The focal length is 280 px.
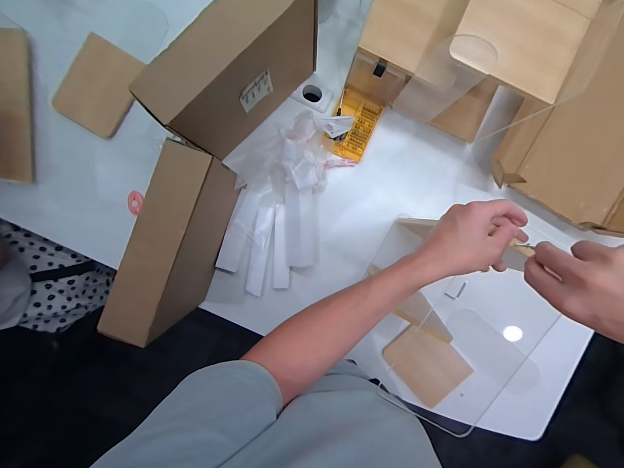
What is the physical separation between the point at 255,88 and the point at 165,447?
0.550 meters

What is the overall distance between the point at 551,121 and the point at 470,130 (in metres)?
0.217

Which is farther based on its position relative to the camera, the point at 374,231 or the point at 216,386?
the point at 374,231

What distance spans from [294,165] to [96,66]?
46.9 centimetres

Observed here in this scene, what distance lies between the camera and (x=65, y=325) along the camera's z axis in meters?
0.951

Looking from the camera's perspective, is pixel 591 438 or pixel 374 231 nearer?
pixel 374 231

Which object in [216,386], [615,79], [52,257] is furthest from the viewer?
[52,257]

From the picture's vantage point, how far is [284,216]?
694 mm

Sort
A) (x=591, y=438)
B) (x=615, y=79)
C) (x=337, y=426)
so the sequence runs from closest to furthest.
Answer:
(x=337, y=426)
(x=615, y=79)
(x=591, y=438)

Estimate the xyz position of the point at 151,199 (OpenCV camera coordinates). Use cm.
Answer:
(-24.8, -5.3, 42.9)

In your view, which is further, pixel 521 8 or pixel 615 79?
pixel 615 79

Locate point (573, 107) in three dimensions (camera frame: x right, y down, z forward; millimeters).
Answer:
(649, -315, 690)

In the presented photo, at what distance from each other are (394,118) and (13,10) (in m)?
0.855

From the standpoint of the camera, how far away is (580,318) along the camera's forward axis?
23.7cm

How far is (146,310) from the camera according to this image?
432mm

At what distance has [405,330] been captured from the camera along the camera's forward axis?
726mm

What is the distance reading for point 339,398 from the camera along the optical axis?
0.377 meters

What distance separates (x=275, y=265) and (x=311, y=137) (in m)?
0.331

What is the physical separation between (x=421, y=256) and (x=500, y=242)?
9.2 centimetres

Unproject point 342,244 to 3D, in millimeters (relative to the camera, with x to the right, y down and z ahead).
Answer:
(80, 27, 734)

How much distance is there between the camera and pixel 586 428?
133.2 centimetres

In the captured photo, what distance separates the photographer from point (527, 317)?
0.747 m

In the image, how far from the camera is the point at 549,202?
717 millimetres
